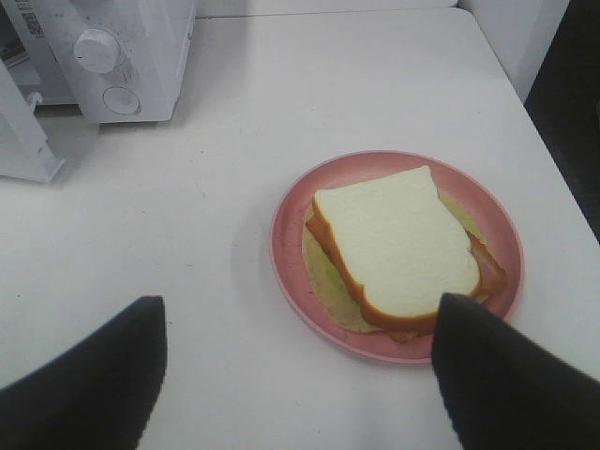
**Question:** Robot, how far forward along the tool axis is the sandwich at (394, 244) from your fingertips in cm? Number only.
**Answer:** 22.7

**Question:** Operator question: is the sandwich at (394, 244) to the gripper's left in this view? Answer yes or no.
**Answer:** no

**Question:** Find: distance between gripper tips and the pink plate at (292, 254). [cm] Number only.
**Answer:** 28.8

